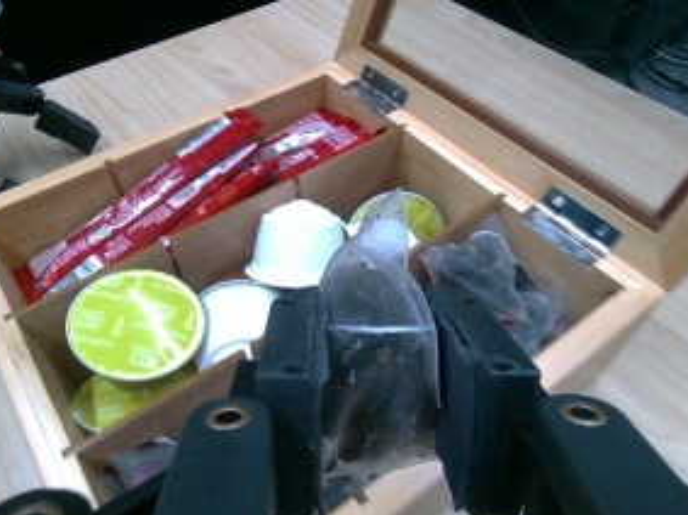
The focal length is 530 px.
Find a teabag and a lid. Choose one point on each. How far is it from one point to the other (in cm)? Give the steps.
Teabag: at (380, 399), depth ≈ 9.0 cm
Lid: at (137, 319), depth ≈ 21.3 cm
Gap across the image ≈ 8.6 cm
Depth gap = 21.3 - 9.0 = 12.3 cm
Straight-line distance = √(gap across the image² + depth gap²) = √(8.6² + 12.3²) = 15.0 cm
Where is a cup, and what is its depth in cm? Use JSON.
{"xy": [300, 236], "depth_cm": 23.7}
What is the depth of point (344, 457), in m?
0.09
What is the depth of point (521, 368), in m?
0.07
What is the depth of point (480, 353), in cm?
8.0
